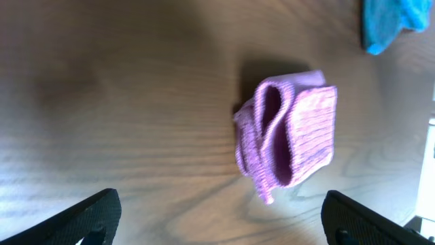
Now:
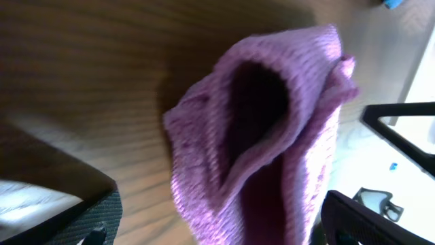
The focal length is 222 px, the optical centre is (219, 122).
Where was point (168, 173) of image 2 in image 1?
[234, 146]
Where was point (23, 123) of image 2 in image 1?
[190, 113]
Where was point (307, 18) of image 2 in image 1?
[305, 67]
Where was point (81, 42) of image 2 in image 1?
[207, 85]
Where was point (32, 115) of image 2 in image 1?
[192, 110]
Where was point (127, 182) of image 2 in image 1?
[217, 147]
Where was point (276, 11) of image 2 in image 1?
[284, 66]
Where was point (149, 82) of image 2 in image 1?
[228, 100]
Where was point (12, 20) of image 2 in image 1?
[193, 79]
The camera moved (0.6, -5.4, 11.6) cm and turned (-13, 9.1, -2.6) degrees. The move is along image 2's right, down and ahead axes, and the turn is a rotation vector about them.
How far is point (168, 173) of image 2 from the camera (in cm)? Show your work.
In image 1: (234, 146)
Lens distortion: small
Corrected for the turn = (234, 146) rotated by (13, -9.1, 2.6) degrees = (199, 95)
Disparity in y = 95 - 173 = -78 px
Pixels from centre = 95 - 122 = -27 px
Depth = (focal length * move down - pixels from centre * move ahead) / disparity = (222 * (-5.4) - (-27) * 11.6) / (-78) = (-1198.8 - (-313.2)) / (-78) = -885.6 / (-78) = 11.4 cm
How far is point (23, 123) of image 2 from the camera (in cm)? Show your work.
In image 1: (190, 113)
Lens distortion: small
Corrected for the turn = (190, 113) rotated by (13, -9.1, 2.6) degrees = (153, 58)
Disparity in x = 153 - 23 = 130 px
Pixels from centre = 153 - 219 = -66 px
Depth = (focal length * move right - pixels from centre * move ahead) / disparity = (222 * 0.6 - (-66) * 11.6) / 130 = (133.2 - (-765.6)) / 130 = 898.8 / 130 = 6.9 cm
